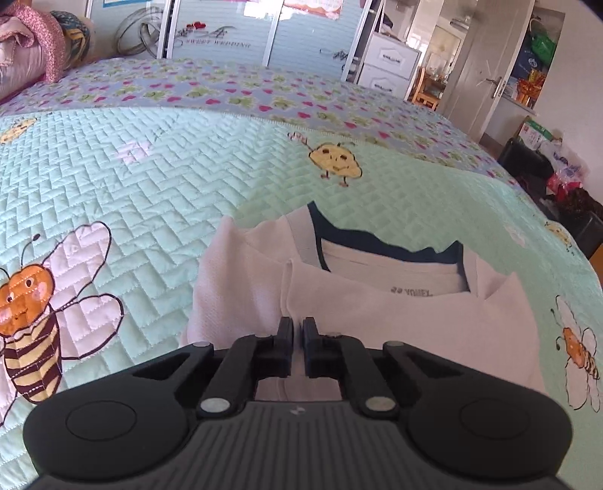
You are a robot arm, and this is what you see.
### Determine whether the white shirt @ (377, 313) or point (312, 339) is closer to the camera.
It's point (312, 339).

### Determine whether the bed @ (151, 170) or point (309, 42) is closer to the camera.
It's the bed @ (151, 170).

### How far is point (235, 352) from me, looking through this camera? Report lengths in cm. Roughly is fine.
9 cm, roughly.

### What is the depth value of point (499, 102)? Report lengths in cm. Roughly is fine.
Around 164 cm.

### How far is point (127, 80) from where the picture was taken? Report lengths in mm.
Estimated at 536 mm.

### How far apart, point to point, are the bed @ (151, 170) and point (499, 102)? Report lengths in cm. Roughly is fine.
I'd say 261 cm.

